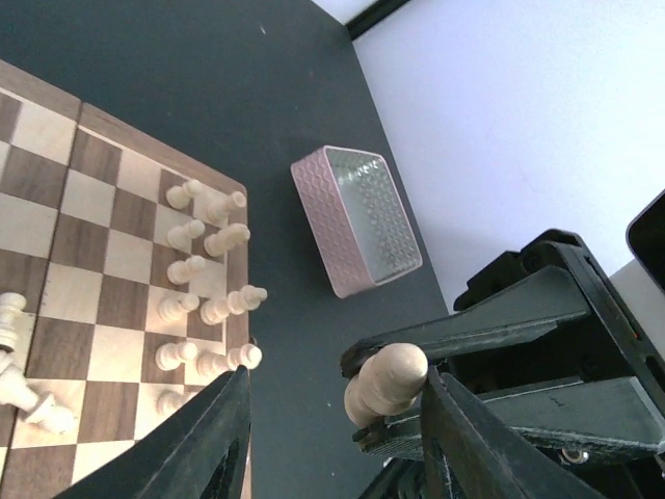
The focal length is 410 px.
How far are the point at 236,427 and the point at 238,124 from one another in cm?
39.6

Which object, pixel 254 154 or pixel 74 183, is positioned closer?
pixel 74 183

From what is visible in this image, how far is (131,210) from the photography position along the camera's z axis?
0.880 feet

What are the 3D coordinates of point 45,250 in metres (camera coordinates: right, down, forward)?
(-0.156, -0.001, 0.218)

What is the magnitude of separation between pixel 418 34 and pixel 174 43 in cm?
56.9

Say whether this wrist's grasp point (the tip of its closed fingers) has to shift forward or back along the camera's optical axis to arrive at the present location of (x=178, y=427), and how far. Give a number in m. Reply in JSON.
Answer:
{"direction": "back", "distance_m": 0.032}

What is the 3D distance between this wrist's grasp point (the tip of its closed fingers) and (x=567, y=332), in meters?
0.09

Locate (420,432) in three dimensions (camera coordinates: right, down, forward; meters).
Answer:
(0.021, 0.045, 0.101)

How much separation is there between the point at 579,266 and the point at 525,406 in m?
0.06

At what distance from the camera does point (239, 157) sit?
1.362 ft

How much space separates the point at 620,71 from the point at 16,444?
83.7 centimetres

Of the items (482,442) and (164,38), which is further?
(164,38)

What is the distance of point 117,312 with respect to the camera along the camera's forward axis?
0.787ft

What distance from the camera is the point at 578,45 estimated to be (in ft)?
2.18

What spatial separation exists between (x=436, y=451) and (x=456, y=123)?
77.4cm

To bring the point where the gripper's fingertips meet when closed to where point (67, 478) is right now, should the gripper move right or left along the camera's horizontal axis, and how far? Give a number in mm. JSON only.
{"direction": "left", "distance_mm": 129}

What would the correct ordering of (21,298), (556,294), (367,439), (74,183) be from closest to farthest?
(367,439) < (556,294) < (21,298) < (74,183)

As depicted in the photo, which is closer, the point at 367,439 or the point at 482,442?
the point at 482,442

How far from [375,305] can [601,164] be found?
0.45 meters

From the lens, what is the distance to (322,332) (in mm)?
431

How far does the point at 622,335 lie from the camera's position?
13.0cm

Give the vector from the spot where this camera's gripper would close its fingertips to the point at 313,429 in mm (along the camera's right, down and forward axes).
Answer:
(-20, 130, 278)

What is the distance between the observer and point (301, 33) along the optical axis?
2.112ft

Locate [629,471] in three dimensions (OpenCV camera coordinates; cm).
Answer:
(9.6, 7.1, 13.2)

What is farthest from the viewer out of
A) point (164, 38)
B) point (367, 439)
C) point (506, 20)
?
point (506, 20)

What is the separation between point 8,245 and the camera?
20.5cm

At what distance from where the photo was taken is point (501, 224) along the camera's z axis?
0.74 metres
